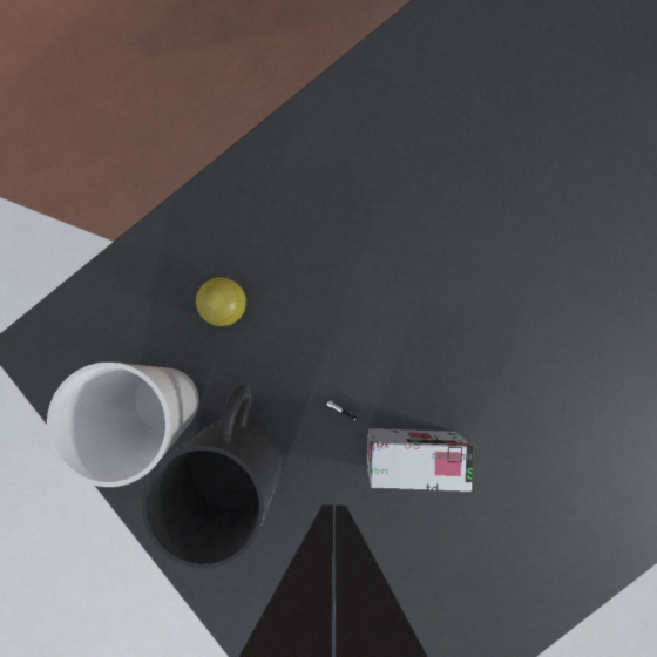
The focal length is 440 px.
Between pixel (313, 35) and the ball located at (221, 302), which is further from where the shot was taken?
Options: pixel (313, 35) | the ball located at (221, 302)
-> pixel (313, 35)
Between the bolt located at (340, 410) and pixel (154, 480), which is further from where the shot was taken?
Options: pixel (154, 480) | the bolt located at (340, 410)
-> the bolt located at (340, 410)
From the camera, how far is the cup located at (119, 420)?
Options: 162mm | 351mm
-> 351mm
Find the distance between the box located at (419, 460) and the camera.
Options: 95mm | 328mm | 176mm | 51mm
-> 328mm
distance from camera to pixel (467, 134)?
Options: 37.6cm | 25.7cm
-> 37.6cm
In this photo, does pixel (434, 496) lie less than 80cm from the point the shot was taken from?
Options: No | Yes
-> Yes
